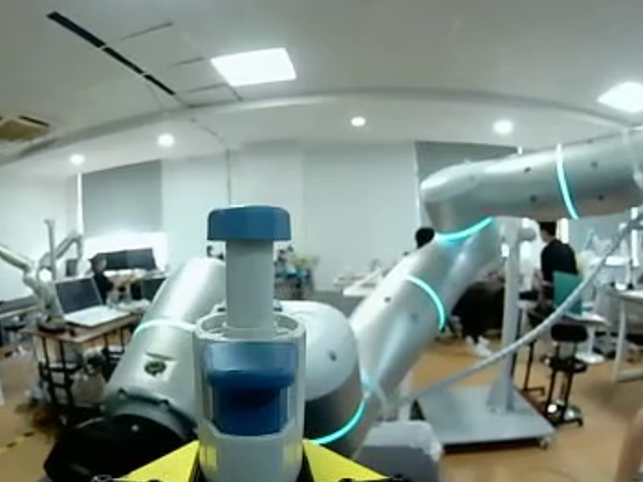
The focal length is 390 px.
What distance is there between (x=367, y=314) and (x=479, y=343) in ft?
12.906

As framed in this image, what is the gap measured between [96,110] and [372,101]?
2.793 meters

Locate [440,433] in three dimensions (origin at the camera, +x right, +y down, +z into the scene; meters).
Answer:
(0.713, 1.036, 1.929)

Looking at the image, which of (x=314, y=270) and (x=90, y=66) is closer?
(x=90, y=66)

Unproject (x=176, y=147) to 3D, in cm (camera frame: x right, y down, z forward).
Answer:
(-192.8, -133.8, 500.0)

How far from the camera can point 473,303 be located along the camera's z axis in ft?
13.696

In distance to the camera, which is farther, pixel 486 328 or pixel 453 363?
pixel 486 328

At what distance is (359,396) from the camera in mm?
324

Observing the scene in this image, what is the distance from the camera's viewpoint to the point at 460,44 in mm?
2605

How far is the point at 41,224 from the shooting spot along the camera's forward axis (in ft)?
15.949

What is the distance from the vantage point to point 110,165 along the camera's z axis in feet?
17.920

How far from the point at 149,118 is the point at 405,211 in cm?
348.4

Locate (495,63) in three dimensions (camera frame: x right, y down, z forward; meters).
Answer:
(1.519, -1.526, 2.826)

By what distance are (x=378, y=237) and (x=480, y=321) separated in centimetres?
183.4

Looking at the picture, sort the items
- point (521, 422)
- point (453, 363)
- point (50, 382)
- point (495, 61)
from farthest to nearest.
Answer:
1. point (453, 363)
2. point (495, 61)
3. point (521, 422)
4. point (50, 382)

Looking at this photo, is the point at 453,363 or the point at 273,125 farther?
the point at 273,125

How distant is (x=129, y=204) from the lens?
5.538 metres

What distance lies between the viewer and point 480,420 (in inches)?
80.52

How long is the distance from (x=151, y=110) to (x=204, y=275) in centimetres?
402.6

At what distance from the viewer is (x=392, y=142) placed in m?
5.357

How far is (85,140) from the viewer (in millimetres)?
3821

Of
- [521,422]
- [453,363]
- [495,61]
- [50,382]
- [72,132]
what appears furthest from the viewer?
[72,132]

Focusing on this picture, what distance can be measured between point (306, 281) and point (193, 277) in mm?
4083
